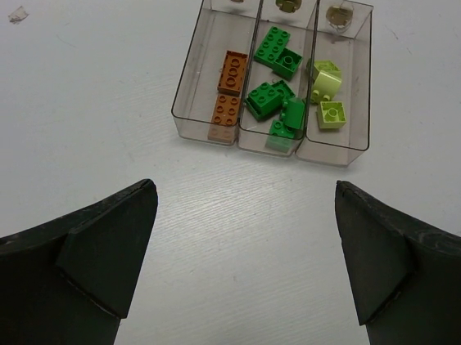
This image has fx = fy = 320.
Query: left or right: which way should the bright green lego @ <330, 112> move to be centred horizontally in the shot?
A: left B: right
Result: A: left
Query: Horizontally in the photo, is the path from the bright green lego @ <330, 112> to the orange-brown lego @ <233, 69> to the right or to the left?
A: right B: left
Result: B: left
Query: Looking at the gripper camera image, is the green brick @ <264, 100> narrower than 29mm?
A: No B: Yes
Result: A: No
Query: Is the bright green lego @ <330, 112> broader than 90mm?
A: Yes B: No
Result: B: No
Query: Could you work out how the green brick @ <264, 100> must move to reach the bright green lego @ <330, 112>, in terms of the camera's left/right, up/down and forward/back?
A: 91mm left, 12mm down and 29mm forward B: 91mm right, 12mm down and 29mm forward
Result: B: 91mm right, 12mm down and 29mm forward
